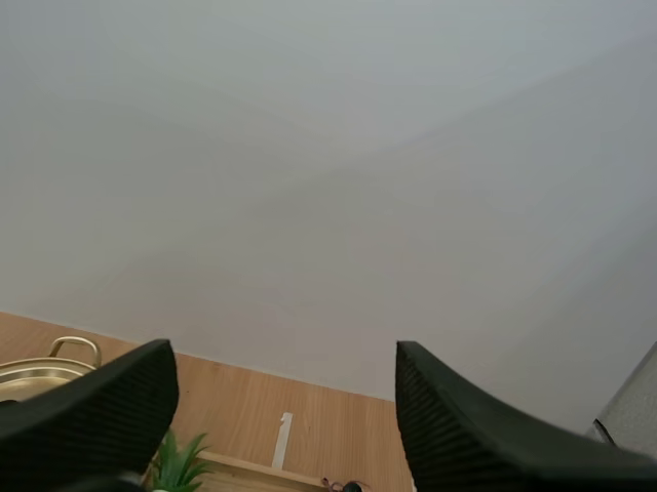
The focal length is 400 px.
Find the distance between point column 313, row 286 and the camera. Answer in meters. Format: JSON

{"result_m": 0.484}

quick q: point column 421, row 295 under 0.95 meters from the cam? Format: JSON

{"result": true}

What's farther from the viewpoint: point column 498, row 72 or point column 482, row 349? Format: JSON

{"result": "point column 482, row 349"}

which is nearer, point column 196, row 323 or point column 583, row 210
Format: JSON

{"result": "point column 583, row 210"}

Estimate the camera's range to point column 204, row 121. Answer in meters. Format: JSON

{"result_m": 0.400}

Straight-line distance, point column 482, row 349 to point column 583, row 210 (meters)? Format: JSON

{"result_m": 0.205}

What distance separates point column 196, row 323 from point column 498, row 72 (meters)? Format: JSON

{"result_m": 0.452}

